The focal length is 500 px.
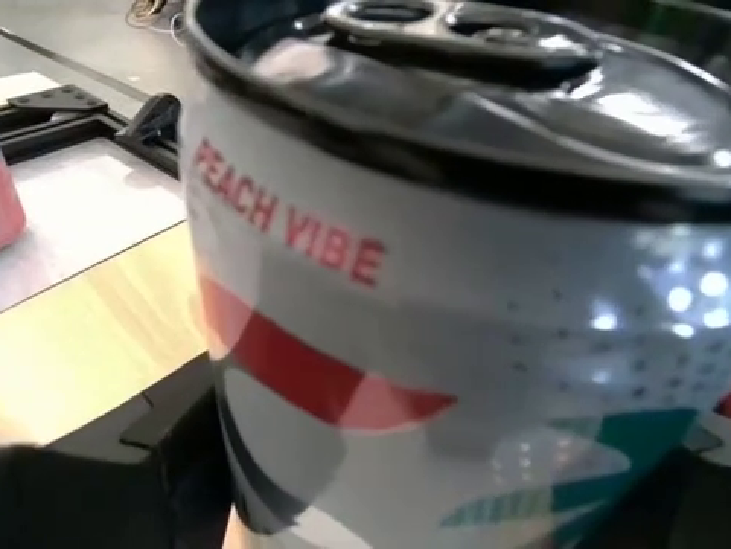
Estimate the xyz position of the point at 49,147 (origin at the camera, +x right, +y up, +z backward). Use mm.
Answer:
(-273, 110, -412)

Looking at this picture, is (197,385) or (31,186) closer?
(197,385)

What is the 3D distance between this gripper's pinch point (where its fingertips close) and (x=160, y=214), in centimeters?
30.4

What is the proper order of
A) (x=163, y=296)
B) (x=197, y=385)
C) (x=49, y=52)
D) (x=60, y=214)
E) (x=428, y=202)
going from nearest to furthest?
1. (x=428, y=202)
2. (x=197, y=385)
3. (x=163, y=296)
4. (x=60, y=214)
5. (x=49, y=52)

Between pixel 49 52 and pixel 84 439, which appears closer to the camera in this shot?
pixel 84 439

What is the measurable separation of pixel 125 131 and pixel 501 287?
0.433 meters

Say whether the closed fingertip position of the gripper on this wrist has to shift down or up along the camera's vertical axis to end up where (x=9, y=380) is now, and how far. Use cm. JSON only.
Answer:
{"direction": "down", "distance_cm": 2.3}

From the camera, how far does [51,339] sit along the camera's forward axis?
0.203m

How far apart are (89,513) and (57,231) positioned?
0.347m

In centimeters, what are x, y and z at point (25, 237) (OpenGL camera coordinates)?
(-23.2, 2.5, -32.4)

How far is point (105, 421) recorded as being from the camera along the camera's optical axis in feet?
0.210

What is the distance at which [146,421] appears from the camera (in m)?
0.064

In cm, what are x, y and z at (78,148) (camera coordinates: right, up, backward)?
(-25.3, 11.1, -42.1)

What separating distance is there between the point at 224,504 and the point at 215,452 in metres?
0.011

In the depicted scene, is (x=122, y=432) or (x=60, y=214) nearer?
(x=122, y=432)

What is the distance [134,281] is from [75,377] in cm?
5.9

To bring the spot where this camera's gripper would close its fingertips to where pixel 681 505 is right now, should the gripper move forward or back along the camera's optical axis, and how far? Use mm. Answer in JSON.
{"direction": "back", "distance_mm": 47}

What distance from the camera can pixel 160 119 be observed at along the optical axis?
1.359 feet

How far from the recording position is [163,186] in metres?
0.389

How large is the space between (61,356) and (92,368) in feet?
0.049

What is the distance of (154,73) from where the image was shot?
2.626m

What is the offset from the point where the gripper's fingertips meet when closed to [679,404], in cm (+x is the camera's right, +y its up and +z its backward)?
(3.1, 0.3, 5.0)

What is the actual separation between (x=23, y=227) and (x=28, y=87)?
272 millimetres

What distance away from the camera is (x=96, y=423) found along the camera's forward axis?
6.4 centimetres

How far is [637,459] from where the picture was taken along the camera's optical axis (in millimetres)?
62

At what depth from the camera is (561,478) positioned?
0.064 meters

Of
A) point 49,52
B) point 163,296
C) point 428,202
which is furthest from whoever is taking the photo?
point 49,52
